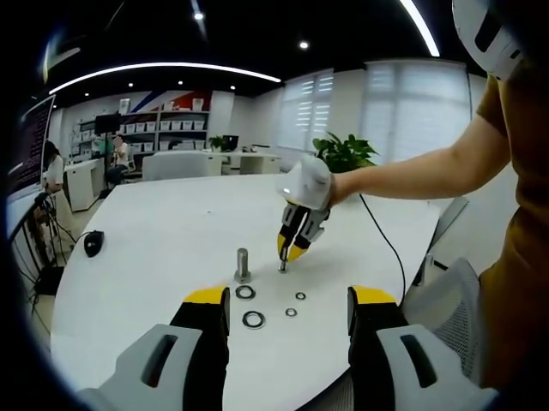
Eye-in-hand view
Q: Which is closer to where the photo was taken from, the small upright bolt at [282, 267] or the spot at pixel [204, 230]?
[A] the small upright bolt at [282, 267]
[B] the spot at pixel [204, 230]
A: A
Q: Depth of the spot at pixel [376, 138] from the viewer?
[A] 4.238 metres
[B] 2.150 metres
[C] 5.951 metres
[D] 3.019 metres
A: B
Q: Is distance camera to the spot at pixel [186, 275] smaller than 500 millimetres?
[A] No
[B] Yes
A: B
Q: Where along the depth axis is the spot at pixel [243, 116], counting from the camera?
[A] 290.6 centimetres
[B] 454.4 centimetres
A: B
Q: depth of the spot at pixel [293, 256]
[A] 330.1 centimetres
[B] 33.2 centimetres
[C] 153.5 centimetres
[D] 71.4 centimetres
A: B
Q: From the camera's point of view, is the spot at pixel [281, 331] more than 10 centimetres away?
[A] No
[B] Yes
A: B
